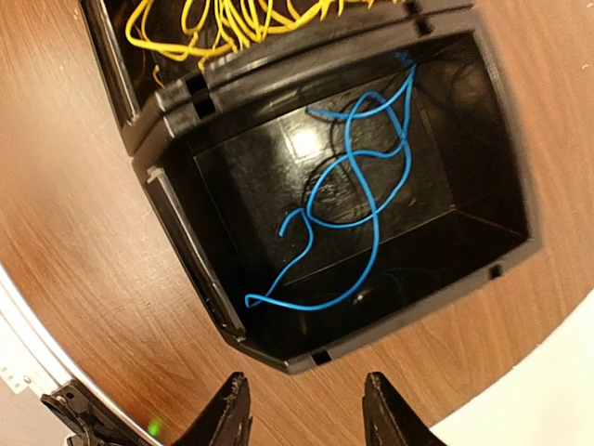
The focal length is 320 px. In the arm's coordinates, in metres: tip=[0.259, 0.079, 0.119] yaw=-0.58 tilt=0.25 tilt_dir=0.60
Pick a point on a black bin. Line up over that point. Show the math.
Black bin: pixel (229, 152)
Going straight down, the gripper lands at: (289, 276)
Error right in the picture ≈ -0.033 m
Error up in the picture ≈ 0.078 m
Picture right, in the arm's axes = (cos(yaw), sin(yaw)) = (cos(-0.58), sin(-0.58)) = (0.836, -0.548)
Picture up, in the arm's axes = (-sin(yaw), cos(yaw)) = (0.548, 0.836)
Move = error right × picture right + error up × picture up = -0.033 × (0.836, -0.548) + 0.078 × (0.548, 0.836) = (0.015, 0.083) m
Goal = tip + move = (0.259, 0.079) + (0.015, 0.083) = (0.274, 0.162) m
Length of the move = √(0.015² + 0.083²) = 0.084 m
Lined up to begin with (within 0.02 m)? 0.084 ≥ 0.02, so no
